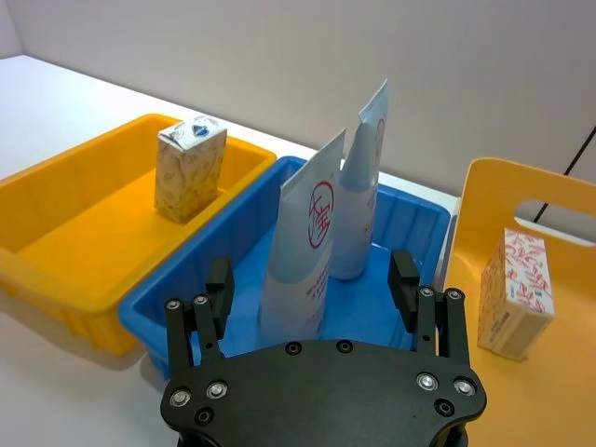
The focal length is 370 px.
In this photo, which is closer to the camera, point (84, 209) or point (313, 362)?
point (313, 362)

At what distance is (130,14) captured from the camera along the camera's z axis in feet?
1.715

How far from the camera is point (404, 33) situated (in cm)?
41.2

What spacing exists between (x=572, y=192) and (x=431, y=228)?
0.394 ft

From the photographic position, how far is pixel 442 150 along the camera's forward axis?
0.475m

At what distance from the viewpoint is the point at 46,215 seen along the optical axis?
1.091 ft

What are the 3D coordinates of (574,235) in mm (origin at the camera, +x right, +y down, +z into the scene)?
(348, 18, 459)

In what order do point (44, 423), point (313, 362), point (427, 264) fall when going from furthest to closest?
point (427, 264) > point (44, 423) > point (313, 362)

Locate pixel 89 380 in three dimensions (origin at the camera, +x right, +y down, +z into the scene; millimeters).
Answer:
(-138, 105, 238)

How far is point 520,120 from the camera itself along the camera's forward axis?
0.412 meters

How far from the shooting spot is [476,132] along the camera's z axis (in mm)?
440

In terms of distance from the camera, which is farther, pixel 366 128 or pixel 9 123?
pixel 9 123

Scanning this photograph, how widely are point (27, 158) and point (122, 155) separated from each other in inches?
5.40

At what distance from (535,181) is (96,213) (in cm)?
42.1

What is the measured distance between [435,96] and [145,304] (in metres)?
0.386

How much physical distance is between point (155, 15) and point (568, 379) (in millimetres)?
629

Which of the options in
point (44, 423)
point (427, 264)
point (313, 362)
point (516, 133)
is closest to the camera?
point (313, 362)

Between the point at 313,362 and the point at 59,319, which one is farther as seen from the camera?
the point at 59,319

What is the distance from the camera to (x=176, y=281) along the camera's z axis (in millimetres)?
254

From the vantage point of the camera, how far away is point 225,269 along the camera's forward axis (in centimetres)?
17.3

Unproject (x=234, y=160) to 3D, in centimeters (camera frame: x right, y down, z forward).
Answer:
(-7.3, -6.7, 40.5)

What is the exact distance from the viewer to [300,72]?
1.602 ft

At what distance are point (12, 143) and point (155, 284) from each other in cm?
35.9
